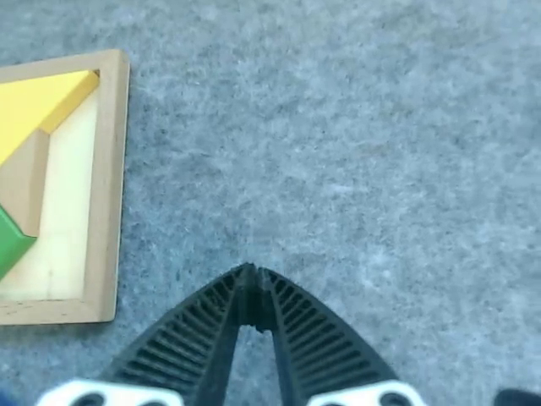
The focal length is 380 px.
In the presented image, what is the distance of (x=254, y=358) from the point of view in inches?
5.49

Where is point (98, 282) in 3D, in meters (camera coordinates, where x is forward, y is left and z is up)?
(0.149, 0.071, -0.031)

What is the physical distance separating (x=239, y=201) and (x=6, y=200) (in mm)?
101

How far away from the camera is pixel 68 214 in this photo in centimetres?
16.6

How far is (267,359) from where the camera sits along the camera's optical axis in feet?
0.454

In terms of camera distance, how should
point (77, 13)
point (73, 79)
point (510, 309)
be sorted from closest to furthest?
point (510, 309)
point (73, 79)
point (77, 13)

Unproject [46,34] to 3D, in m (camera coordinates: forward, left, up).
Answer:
(0.197, 0.121, 0.087)

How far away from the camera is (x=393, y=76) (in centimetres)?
15.8

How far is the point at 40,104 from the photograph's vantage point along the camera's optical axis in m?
0.172

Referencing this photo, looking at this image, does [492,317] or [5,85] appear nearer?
[492,317]

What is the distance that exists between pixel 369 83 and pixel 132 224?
4.56 inches

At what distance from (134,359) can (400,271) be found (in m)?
0.093

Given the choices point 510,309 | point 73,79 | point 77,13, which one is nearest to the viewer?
point 510,309

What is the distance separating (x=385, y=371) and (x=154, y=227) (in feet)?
0.359

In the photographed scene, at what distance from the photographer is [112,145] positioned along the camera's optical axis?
0.537 feet

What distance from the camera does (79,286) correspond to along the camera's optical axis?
0.156m

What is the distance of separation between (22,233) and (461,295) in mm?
173

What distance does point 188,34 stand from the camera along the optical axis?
18.1 centimetres

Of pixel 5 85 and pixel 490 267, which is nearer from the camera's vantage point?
pixel 490 267

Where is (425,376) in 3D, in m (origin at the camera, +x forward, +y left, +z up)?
(0.130, -0.049, -0.059)

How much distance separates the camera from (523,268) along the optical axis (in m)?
0.133

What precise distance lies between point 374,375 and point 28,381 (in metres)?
0.143

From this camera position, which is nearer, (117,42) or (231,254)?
(231,254)
